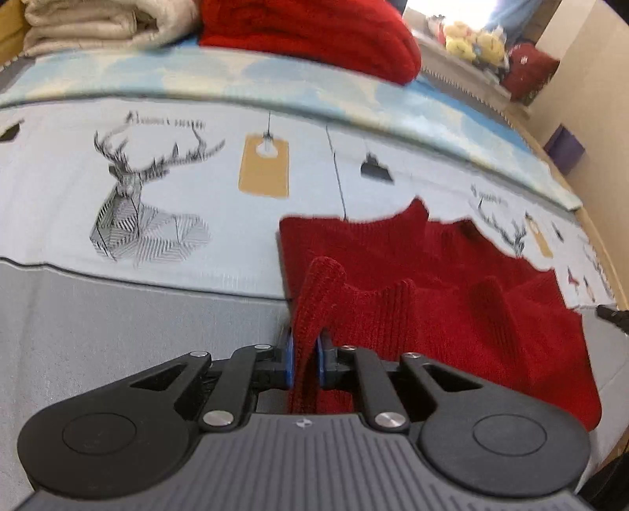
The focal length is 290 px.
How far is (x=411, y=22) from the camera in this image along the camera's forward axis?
127.7 centimetres

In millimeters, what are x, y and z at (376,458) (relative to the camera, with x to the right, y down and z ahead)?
(14, 39, 48)

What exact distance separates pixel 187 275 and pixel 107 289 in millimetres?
76

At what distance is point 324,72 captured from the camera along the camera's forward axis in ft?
1.910

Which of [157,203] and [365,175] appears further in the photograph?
[365,175]

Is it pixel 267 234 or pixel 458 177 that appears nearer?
pixel 267 234

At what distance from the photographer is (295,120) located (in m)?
0.436

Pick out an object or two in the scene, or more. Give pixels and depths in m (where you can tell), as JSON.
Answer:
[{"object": "blue patterned cover", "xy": [274, 79], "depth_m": 0.503}, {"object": "folded red blanket", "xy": [314, 35], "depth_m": 0.539}, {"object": "folded cream blanket", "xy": [98, 28]}, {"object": "small red knit garment", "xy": [451, 283]}]

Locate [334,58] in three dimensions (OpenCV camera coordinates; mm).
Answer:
(71, -510, 600)

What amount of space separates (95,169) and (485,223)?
0.610 metres

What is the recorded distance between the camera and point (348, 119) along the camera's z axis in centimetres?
47.9

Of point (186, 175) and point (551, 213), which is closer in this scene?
point (186, 175)

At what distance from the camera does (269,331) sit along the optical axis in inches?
9.47

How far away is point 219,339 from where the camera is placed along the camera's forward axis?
223 mm

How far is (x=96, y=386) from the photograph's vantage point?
167 mm

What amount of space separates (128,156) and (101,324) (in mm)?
216

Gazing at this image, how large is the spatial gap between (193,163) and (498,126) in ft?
3.979

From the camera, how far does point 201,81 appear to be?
427mm
